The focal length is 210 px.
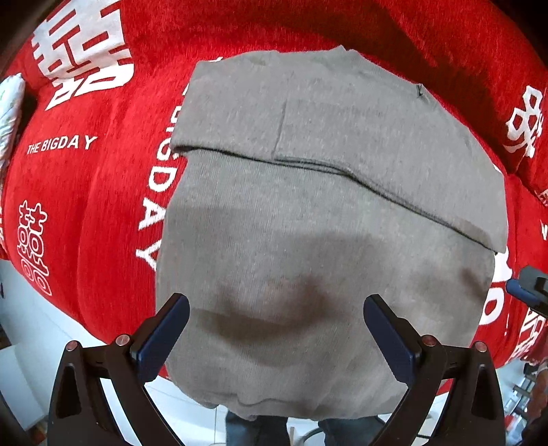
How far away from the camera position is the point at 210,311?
0.583 feet

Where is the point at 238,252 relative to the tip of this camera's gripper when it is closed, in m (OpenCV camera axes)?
(-0.030, -0.018, 0.051)

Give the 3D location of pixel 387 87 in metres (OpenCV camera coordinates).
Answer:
(0.160, -0.206, 0.215)

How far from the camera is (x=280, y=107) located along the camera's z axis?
0.199 meters

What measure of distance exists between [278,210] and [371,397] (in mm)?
225

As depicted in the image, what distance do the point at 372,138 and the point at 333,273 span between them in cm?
14.6

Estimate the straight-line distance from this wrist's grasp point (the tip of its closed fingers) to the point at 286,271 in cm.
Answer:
5.0

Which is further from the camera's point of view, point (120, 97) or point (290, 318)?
point (120, 97)

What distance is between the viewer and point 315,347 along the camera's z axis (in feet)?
0.561

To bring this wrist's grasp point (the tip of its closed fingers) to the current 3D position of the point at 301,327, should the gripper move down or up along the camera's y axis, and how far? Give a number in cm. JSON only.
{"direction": "down", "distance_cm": 4.8}

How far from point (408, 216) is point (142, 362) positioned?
0.766ft

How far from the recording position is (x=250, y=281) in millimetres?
179

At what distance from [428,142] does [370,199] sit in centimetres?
13.2

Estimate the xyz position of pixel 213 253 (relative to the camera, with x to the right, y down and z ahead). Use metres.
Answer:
(-0.052, 0.017, 0.181)

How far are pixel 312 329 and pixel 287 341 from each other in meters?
0.025

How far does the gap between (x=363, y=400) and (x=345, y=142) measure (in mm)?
274

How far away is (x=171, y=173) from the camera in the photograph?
202 millimetres

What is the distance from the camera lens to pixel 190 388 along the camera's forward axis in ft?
0.583

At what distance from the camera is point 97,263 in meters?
0.202

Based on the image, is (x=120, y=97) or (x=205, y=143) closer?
(x=205, y=143)

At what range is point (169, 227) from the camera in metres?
0.182

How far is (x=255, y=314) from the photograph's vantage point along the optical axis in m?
0.176

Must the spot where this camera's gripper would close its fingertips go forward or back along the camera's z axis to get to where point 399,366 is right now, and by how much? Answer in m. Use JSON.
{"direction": "back", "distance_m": 0.067}

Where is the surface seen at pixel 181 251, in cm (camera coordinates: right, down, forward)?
(-8.5, 1.6, 18.1)
